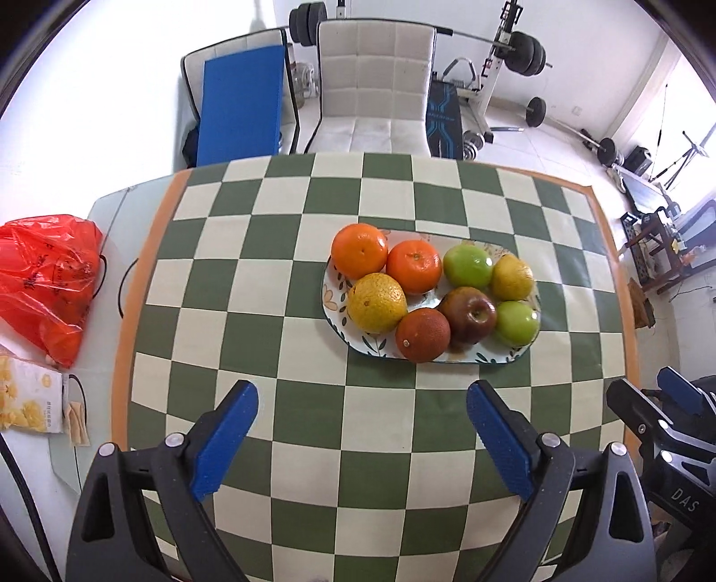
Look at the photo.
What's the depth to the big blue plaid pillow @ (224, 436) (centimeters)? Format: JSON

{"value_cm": null}

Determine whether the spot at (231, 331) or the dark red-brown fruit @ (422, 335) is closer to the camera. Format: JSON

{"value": "dark red-brown fruit @ (422, 335)"}

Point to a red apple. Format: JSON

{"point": [469, 314]}

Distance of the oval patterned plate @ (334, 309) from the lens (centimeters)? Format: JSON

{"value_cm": 29.7}

